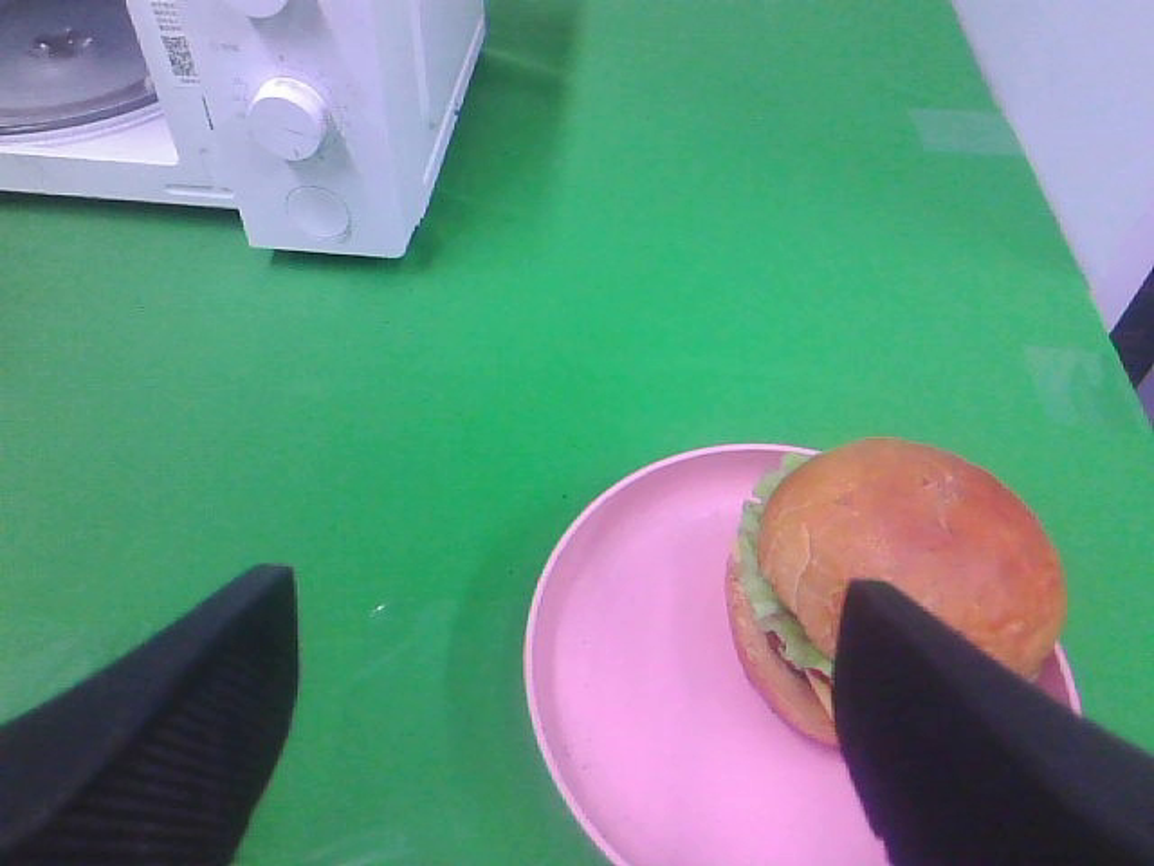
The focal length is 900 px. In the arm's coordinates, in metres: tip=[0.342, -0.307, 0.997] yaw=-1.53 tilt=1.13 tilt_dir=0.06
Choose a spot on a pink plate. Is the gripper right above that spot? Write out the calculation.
Pink plate: at (631, 720)
Going straight down, the gripper lands: below the picture
Gap right in the picture: about 0.021 m
Gap up in the picture: about 0.097 m
Picture right, in the arm's axes = (cos(yaw), sin(yaw)) = (cos(-1.53), sin(-1.53)) = (0.041, -0.999)
Picture up, in the arm's axes = (-sin(yaw), cos(yaw)) = (0.999, 0.041)
Move = gap right * picture right + gap up * picture up = 0.021 * (0.041, -0.999) + 0.097 * (0.999, 0.041) = (0.098, -0.017) m
Goal = tip + move = (0.342, -0.307) + (0.098, -0.017) = (0.440, -0.324) m
Length of the move = sqrt(0.098^2 + (-0.017)^2) = 0.099 m
Lined up (within 0.02 m)? 0.099 >= 0.02, so no
